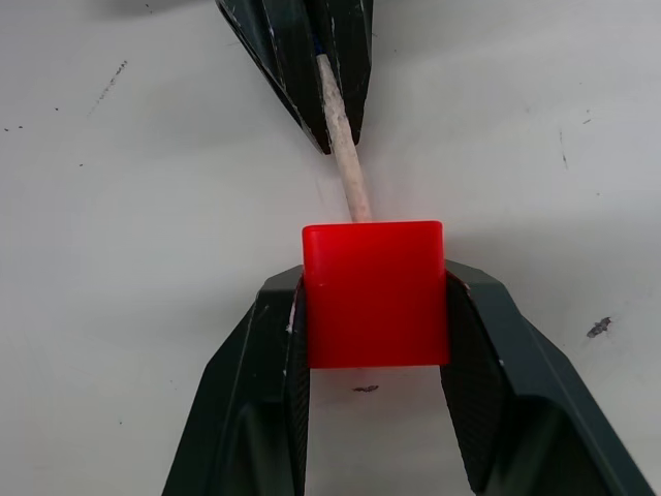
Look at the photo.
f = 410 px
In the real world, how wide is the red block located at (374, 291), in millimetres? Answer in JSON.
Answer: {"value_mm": 27}
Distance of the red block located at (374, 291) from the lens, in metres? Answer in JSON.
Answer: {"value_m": 0.080}
